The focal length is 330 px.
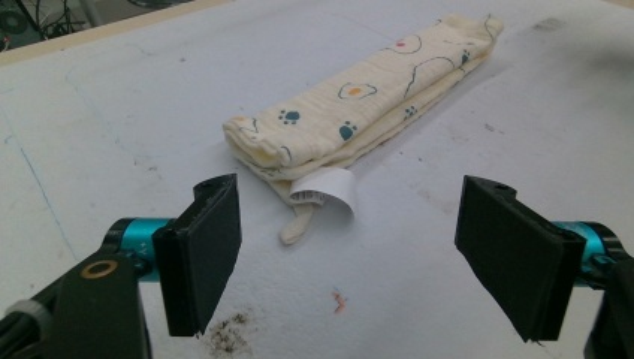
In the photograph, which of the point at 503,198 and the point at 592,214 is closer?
the point at 503,198

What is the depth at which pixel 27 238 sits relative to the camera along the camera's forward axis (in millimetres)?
184

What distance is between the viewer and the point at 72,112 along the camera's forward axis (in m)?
0.258

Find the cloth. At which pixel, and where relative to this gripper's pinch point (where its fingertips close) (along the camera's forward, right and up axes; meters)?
(359, 112), offset (0.112, 0.020, 0.054)

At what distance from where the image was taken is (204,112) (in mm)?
262

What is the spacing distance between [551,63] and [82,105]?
443mm

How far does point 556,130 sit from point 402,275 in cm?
19.5

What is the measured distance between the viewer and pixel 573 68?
328mm

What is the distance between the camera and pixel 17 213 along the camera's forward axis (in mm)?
195

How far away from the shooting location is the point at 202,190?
0.303 ft

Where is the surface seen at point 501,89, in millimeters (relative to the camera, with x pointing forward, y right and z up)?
(299, 171, 84)

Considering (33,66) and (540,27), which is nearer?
(33,66)

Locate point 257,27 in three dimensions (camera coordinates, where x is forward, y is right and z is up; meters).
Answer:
(0.365, -0.067, 0.171)

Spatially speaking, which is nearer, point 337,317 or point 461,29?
point 337,317

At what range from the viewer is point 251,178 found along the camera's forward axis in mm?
218

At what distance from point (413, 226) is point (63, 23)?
1.876 meters

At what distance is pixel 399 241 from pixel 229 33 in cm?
29.1

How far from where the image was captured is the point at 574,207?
0.212m
